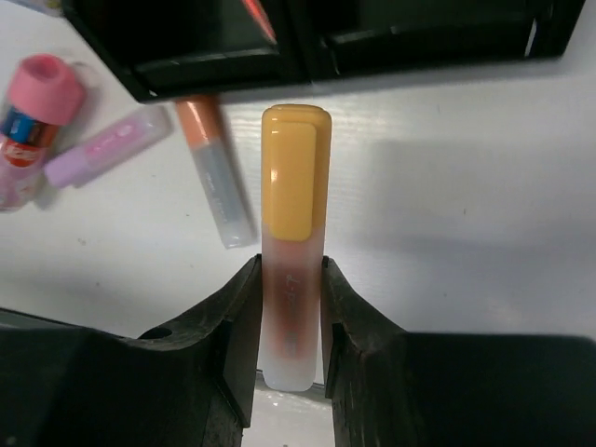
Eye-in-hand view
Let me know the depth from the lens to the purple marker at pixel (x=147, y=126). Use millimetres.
about 265 mm
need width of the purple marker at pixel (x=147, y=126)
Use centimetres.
about 2.6 cm
